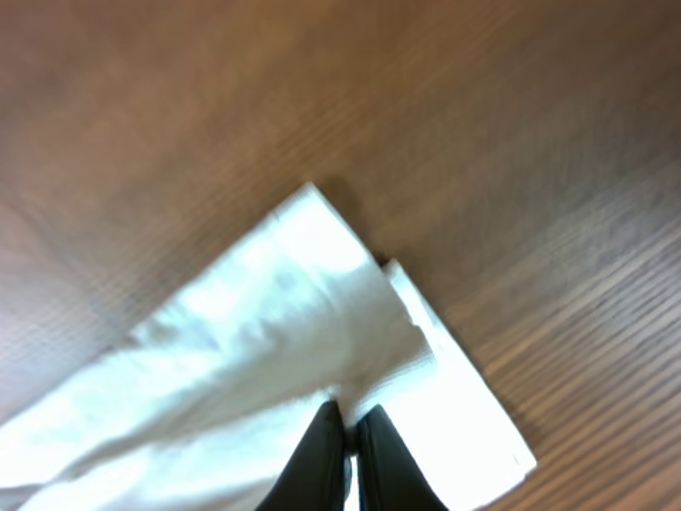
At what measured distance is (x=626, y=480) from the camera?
234mm

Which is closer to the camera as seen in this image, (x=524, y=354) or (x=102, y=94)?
(x=102, y=94)

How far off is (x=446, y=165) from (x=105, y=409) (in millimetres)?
198

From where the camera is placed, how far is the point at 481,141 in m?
0.202

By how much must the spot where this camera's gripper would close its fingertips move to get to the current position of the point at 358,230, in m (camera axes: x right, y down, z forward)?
(0.005, -0.046, 0.114)

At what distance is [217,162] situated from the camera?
0.204 m

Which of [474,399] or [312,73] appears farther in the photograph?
[474,399]

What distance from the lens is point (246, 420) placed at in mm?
223

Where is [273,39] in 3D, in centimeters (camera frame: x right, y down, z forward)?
(-2.8, -9.1, 19.4)

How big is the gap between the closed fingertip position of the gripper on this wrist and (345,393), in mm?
127

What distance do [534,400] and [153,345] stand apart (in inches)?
7.33

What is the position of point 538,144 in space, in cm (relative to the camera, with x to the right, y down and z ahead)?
(8.9, -5.0, 20.2)

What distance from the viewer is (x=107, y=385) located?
223 mm

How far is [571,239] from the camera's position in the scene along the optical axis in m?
0.210

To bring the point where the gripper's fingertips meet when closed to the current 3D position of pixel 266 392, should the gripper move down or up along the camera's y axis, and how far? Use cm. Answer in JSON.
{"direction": "down", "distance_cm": 3.1}

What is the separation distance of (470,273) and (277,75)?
12.3cm

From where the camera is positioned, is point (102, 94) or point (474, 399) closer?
point (102, 94)

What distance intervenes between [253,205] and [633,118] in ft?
0.574

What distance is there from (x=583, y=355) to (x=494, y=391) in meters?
0.047

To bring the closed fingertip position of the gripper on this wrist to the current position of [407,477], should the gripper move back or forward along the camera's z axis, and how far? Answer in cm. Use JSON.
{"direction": "back", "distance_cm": 3.3}

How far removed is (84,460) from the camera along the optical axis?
0.754 feet

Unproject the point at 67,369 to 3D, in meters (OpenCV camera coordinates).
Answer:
(-0.129, 0.054, 0.222)

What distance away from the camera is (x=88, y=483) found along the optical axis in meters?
0.231

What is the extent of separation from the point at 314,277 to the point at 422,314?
0.053m

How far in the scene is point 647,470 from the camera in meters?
0.233
